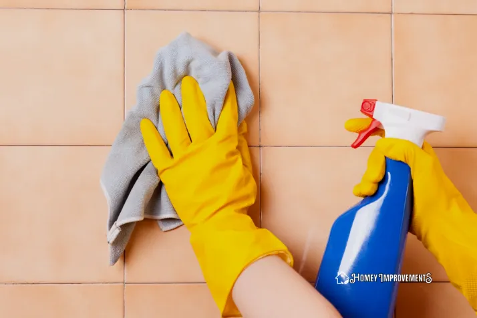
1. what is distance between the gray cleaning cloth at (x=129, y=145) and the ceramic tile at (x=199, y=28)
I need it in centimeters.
20
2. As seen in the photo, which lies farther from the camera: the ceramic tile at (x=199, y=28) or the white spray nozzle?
ceramic tile
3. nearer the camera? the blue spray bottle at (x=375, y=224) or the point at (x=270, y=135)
blue spray bottle at (x=375, y=224)
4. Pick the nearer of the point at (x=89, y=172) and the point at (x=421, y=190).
point at (x=421, y=190)
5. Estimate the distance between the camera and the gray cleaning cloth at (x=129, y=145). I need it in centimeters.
88
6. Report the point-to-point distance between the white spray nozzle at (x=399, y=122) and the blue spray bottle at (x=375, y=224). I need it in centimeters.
13
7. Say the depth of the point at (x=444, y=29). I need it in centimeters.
93
